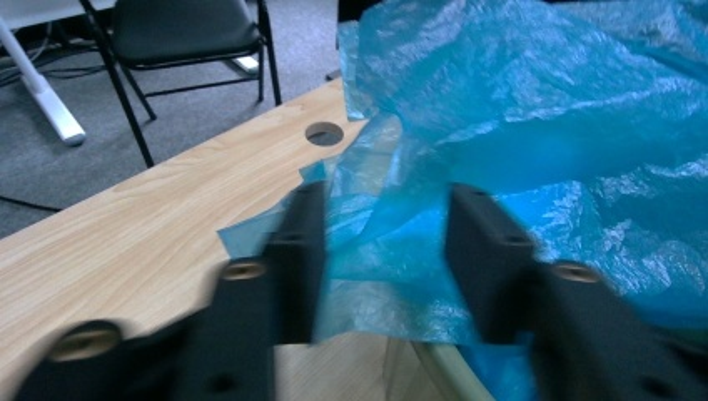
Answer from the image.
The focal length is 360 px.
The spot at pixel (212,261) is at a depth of 33.9 cm.
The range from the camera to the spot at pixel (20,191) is 112.0 cm.
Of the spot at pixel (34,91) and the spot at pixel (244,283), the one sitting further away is the spot at pixel (34,91).
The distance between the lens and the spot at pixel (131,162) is 123.2 cm.
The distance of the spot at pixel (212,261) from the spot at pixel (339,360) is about 14.8 cm.
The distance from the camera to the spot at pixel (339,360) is 29.0 cm.
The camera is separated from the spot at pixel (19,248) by 33.3 cm.
